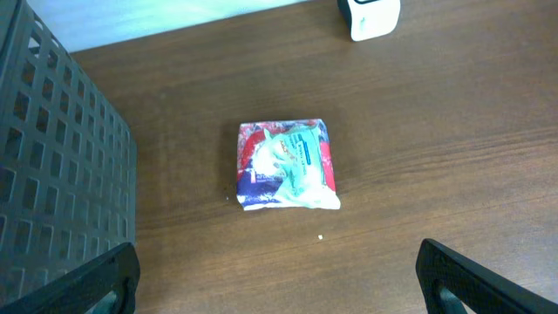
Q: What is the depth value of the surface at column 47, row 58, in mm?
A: Its depth is about 282 millimetres.
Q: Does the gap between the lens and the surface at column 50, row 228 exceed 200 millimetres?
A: Yep.
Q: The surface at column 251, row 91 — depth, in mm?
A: It's 514 millimetres away.
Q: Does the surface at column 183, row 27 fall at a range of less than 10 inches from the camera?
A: Nope.
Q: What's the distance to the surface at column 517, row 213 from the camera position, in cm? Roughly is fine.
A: 39 centimetres.
